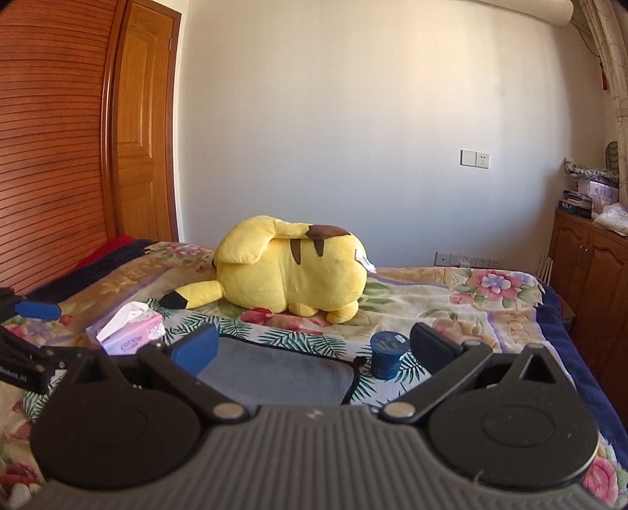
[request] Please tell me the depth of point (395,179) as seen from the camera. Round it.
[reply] About 1.5m.
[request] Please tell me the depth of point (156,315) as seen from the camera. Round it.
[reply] About 0.5m.
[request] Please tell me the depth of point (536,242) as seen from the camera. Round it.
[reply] About 1.4m.
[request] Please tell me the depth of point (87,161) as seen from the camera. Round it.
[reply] About 0.7m.
